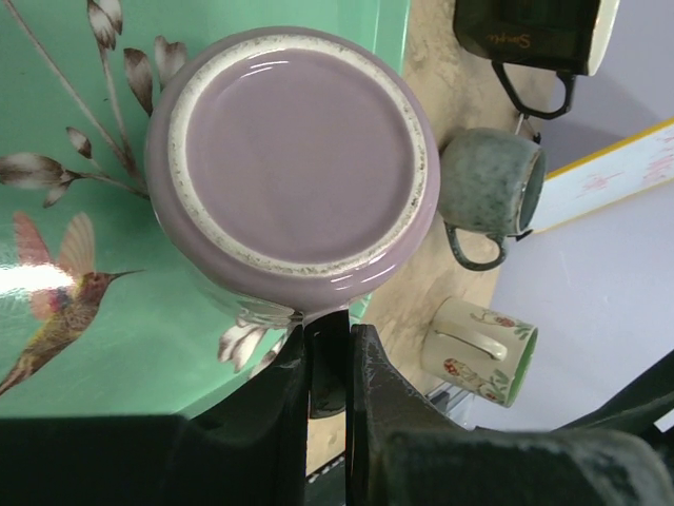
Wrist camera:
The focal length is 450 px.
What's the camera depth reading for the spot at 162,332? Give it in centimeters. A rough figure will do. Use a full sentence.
Along the camera's viewing axis, the spot at 162,332 is 21 cm out.
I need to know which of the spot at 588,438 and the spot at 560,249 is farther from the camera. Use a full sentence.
Between the spot at 588,438 and the spot at 560,249, the more distant from the lens is the spot at 560,249.
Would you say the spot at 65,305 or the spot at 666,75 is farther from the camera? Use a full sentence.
Out of the spot at 65,305 and the spot at 666,75, the one further from the camera is the spot at 666,75.
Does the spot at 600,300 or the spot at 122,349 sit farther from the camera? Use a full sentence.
Ranking the spot at 600,300 and the spot at 122,349 by depth, the farther comes out as the spot at 600,300.
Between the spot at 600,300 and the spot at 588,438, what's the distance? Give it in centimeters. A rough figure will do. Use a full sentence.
The actual distance between the spot at 600,300 and the spot at 588,438 is close to 82 cm.
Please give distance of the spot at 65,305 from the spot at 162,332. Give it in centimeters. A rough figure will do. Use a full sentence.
The real-world distance between the spot at 65,305 and the spot at 162,332 is approximately 5 cm.
